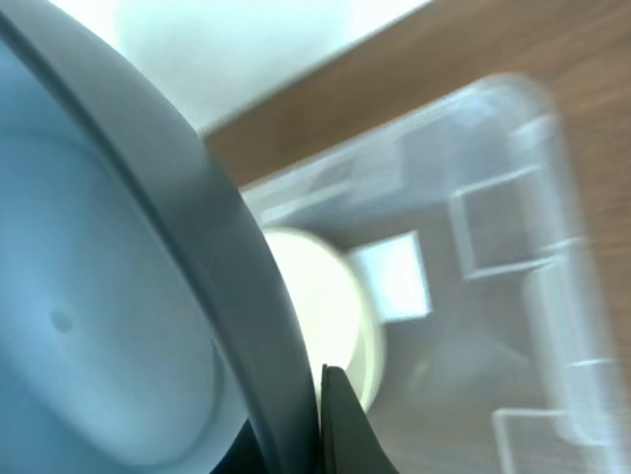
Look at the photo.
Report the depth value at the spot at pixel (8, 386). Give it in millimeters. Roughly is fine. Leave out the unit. 141
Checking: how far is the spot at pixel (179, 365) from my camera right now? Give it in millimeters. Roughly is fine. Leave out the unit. 114
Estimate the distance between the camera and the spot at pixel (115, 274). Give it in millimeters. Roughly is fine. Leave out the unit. 110
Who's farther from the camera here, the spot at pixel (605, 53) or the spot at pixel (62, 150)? spot at pixel (605, 53)
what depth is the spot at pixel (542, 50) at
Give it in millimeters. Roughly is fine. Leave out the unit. 325
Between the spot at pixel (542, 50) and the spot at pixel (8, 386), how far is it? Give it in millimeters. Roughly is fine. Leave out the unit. 382
